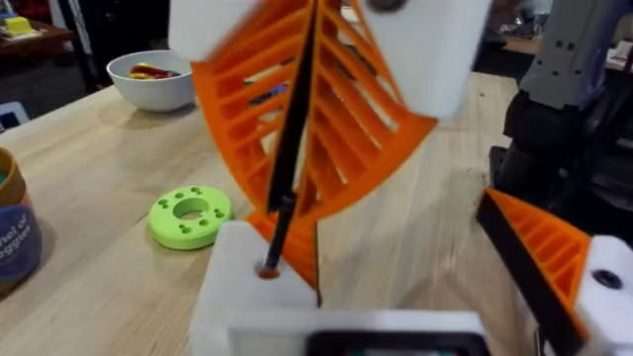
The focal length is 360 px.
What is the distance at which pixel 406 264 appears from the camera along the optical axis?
1.225 ft

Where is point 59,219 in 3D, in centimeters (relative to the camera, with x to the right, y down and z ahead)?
(-28.3, 4.2, 40.1)

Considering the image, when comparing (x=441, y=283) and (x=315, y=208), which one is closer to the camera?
(x=315, y=208)

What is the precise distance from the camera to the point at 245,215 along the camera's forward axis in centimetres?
42.0

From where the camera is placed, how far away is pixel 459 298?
1.124 feet

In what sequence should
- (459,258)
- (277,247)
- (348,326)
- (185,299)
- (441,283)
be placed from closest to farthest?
1. (348,326)
2. (277,247)
3. (185,299)
4. (441,283)
5. (459,258)

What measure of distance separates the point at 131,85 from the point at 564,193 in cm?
60.7

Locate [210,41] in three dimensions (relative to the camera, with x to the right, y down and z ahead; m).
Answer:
(-0.036, -0.049, 0.126)

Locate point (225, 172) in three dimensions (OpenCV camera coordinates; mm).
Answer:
(-120, -12, 487)

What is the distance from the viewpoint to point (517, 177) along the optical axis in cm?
44.5

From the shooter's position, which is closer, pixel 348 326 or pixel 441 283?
pixel 348 326

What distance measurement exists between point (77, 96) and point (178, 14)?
3176 millimetres

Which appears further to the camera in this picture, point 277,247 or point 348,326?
point 277,247

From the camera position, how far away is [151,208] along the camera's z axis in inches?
15.45

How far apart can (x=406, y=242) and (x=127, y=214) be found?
0.32 m

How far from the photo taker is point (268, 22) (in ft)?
0.41

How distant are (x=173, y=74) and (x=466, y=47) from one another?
63.5 centimetres

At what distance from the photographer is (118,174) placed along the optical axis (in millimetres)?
473

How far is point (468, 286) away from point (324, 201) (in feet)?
0.92

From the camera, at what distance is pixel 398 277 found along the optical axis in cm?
35.8

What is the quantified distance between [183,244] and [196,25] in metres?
0.28

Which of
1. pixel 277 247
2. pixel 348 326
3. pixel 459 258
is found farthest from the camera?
pixel 459 258

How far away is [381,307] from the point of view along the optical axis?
1.082 feet
